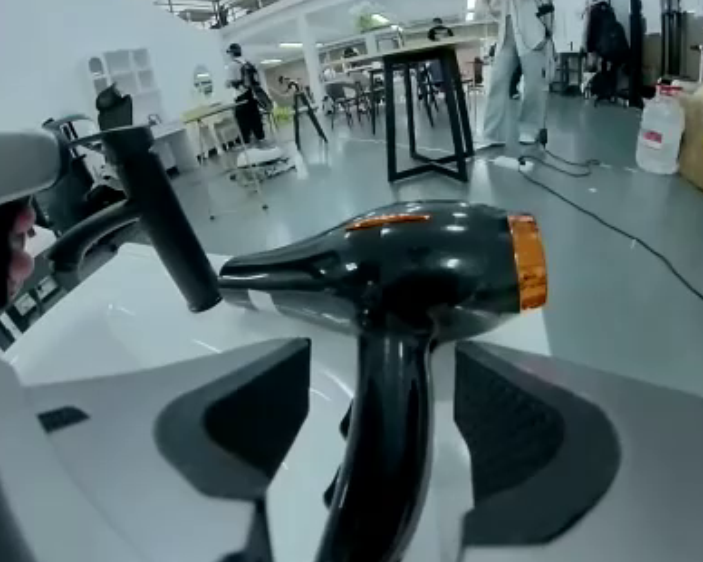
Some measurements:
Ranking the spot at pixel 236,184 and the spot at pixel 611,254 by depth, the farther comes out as the spot at pixel 236,184.
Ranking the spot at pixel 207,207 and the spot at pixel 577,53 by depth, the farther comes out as the spot at pixel 577,53.
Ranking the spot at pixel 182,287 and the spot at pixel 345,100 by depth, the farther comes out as the spot at pixel 345,100.
